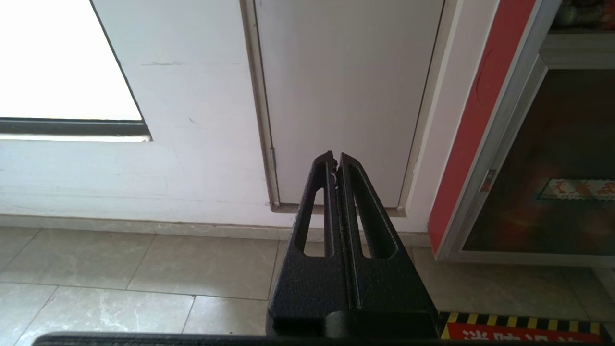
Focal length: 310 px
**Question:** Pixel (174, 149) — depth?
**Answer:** Estimated at 4 ft.

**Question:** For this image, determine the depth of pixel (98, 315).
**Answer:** 4 ft from the camera.

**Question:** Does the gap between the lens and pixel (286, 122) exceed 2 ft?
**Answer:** Yes.

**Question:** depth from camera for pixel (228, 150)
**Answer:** The depth is 4 ft.

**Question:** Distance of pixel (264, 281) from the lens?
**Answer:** Pixel (264, 281) sits about 4 ft away.

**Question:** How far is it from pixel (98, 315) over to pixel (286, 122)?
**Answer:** Approximately 3 ft.

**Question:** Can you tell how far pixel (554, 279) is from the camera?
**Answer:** Depth: 4 ft.

